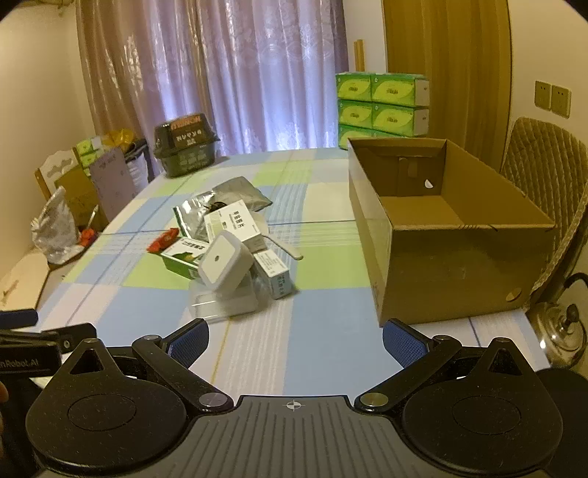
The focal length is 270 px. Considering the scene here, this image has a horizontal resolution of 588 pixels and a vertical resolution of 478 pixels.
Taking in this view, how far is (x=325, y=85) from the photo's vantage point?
139.9cm

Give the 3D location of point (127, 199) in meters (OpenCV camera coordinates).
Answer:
(-0.948, -0.320, 1.377)

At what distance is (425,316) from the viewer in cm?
27.8

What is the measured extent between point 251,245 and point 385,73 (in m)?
0.584

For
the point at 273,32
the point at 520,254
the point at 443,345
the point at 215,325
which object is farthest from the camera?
the point at 273,32

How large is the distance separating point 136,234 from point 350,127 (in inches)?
25.70

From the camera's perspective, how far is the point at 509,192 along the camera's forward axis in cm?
28.5

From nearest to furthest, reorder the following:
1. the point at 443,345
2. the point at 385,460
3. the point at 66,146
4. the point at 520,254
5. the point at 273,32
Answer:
the point at 385,460, the point at 443,345, the point at 520,254, the point at 273,32, the point at 66,146

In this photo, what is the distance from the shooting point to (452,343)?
0.259ft

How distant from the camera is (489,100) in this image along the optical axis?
2.199 ft

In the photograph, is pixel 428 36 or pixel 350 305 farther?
pixel 428 36

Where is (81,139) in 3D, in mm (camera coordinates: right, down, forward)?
(-1595, -874, 1503)

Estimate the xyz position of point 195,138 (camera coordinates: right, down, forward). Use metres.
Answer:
(-0.285, -0.345, 0.736)

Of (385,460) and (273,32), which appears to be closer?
(385,460)

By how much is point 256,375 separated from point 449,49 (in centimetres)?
100.8

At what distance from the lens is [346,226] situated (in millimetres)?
475

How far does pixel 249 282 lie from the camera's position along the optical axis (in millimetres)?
322

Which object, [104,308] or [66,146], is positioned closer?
[104,308]

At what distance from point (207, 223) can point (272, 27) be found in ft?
4.910

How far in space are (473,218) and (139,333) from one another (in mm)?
551

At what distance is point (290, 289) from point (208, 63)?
1.599 m

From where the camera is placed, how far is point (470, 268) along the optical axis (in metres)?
0.235

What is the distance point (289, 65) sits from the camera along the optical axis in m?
1.344
